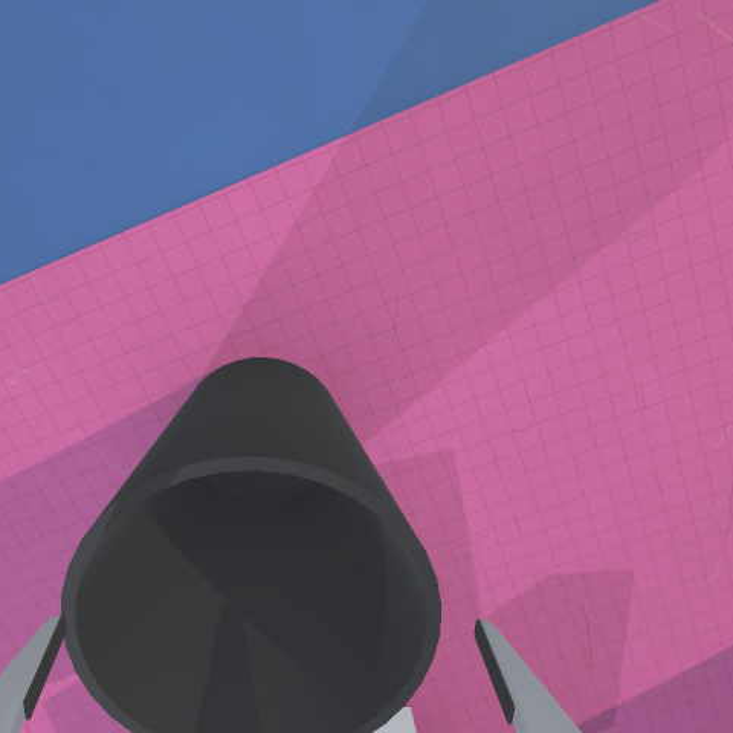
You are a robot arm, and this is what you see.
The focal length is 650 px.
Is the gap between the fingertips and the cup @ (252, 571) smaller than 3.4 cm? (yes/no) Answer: No
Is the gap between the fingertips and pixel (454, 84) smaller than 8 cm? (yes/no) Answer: No
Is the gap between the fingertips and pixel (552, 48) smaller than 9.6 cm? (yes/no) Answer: No
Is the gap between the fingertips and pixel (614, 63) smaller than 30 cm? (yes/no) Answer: Yes
